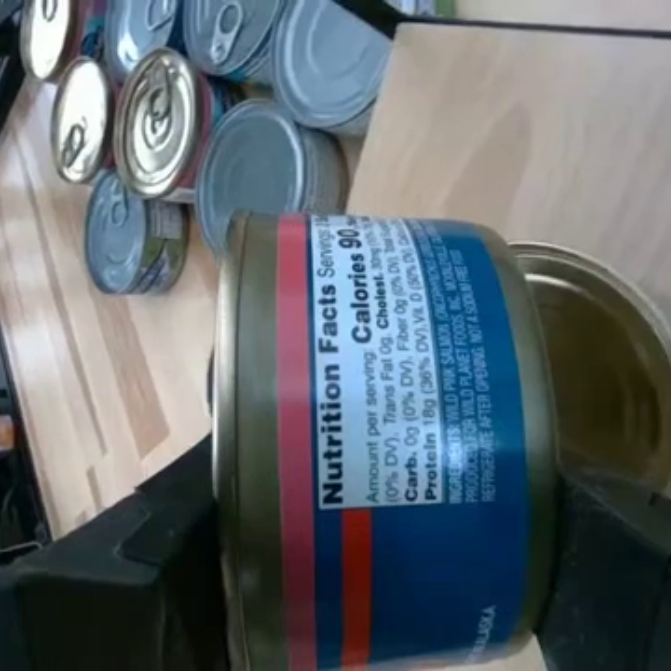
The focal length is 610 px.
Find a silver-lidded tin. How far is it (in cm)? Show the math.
Location: (136, 230)
Endpoints: (133, 293), (139, 198)
Span in pixels = √((139 − 133)² + (293 − 198)²) = 95 px
Physical span ≈ 6.2 cm
Distance = focal length × physical span / span in pixels = 610 × 6.2 / 95 = 39.8 cm
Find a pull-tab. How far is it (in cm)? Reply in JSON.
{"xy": [220, 53], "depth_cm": 33.6}
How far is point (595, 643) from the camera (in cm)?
7.4
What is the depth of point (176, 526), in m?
0.068
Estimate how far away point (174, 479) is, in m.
0.079
